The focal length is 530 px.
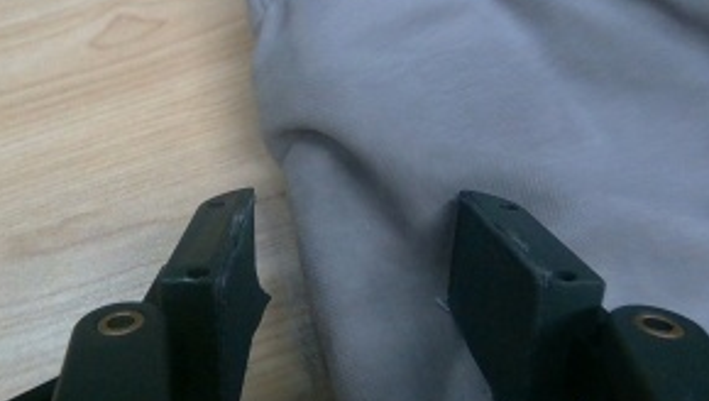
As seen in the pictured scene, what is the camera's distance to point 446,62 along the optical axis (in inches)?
5.30

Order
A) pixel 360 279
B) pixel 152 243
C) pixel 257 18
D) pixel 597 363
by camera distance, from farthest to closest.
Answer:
pixel 257 18 → pixel 152 243 → pixel 360 279 → pixel 597 363

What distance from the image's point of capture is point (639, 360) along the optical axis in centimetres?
6.3

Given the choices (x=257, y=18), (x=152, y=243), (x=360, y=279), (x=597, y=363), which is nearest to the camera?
(x=597, y=363)

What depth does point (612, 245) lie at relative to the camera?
0.348 ft

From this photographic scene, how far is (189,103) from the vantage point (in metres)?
0.139

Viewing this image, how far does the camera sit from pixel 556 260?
3.04 inches

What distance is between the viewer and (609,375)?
0.066 m

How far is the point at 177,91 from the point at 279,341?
74 mm

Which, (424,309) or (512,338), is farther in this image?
(424,309)

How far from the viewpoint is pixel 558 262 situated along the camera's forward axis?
0.076 m

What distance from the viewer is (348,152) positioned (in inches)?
4.41

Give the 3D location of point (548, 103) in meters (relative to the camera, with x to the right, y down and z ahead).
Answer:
(0.046, -0.023, 0.130)

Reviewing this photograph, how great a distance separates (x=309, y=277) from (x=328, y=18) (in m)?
0.072

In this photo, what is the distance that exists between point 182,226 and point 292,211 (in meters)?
0.033

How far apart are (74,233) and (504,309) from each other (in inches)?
3.81

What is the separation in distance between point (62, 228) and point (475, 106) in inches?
3.98

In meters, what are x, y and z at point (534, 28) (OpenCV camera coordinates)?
(0.048, -0.047, 0.150)

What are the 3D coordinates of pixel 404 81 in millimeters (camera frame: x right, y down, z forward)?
(11, -28, 127)

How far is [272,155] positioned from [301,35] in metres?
0.033

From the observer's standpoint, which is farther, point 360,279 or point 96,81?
point 96,81

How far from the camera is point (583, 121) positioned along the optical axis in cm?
12.8

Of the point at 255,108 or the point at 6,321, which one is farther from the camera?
the point at 255,108
